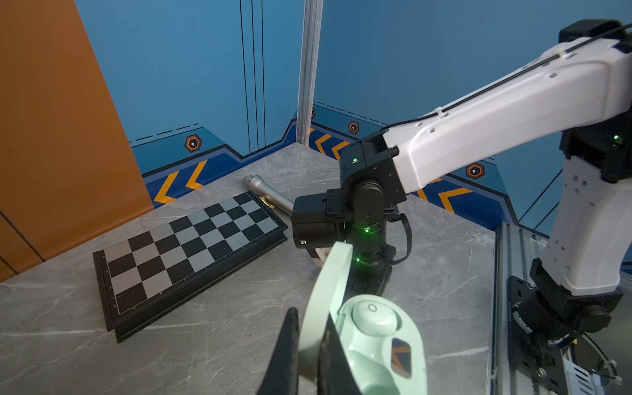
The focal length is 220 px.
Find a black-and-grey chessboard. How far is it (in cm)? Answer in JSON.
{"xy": [156, 269], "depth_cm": 38.2}
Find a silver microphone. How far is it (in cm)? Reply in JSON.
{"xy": [255, 184], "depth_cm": 59.6}
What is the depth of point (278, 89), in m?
0.756
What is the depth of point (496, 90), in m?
0.206
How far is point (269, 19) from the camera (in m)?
0.622
